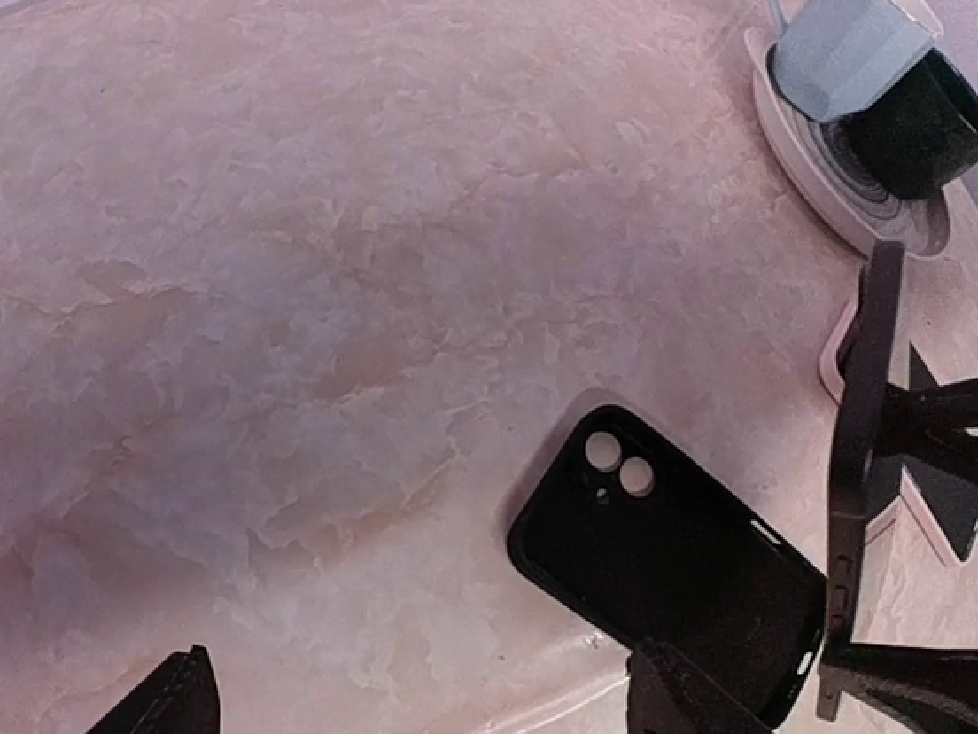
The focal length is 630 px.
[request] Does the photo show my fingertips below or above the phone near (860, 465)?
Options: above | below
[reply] below
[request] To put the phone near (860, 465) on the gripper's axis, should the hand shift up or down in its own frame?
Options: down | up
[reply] up
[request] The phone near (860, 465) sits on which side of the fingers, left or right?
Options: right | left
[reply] right
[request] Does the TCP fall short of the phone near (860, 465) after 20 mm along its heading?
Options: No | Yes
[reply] No
